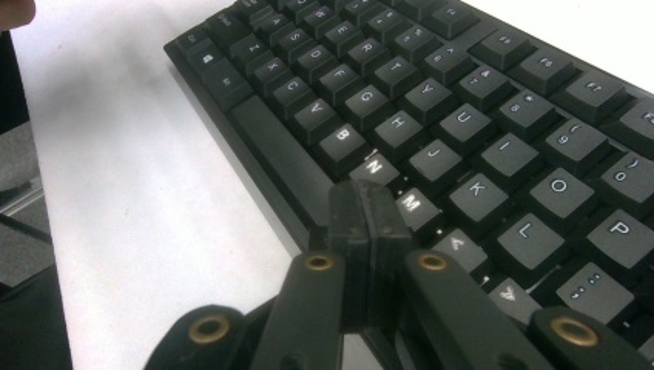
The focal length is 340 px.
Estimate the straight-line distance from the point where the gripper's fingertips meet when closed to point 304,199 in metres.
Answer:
0.02

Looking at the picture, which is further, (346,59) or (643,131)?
(346,59)

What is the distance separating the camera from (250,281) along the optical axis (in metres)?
0.13

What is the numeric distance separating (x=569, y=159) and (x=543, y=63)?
1.69 inches

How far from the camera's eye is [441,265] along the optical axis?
0.217 feet

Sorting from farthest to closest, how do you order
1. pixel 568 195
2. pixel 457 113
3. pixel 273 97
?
1. pixel 273 97
2. pixel 457 113
3. pixel 568 195

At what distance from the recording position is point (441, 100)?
0.414 ft

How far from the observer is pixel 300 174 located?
0.411 feet

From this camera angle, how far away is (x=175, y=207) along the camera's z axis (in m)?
0.15

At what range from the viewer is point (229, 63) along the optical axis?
0.17m

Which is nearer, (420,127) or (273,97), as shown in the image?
(420,127)

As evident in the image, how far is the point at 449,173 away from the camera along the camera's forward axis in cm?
11.2

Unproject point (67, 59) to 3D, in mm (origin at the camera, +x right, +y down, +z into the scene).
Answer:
(-178, -86, 228)

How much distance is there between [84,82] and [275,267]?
0.18 meters

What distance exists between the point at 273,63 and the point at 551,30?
0.456ft

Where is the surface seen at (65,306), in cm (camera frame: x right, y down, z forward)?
(-10.6, 4.9, 13.5)

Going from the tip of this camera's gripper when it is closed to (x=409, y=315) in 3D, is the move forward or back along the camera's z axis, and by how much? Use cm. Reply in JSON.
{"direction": "back", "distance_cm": 4.5}

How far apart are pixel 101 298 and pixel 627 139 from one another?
0.20 metres

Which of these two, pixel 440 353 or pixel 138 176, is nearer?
pixel 440 353

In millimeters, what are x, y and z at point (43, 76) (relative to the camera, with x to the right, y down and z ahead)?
(-188, -72, 222)

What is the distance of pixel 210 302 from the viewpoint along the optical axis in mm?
125

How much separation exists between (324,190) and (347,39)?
79mm

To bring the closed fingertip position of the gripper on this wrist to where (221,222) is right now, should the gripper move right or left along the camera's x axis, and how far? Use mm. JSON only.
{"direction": "left", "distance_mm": 53}

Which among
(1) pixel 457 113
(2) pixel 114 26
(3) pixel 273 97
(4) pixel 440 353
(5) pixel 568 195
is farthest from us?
(2) pixel 114 26

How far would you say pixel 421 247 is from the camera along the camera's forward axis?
0.340 feet

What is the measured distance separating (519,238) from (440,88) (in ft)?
0.21

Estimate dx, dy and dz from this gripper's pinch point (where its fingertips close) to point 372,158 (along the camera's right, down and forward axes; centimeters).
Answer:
(0.8, -1.6, 0.8)
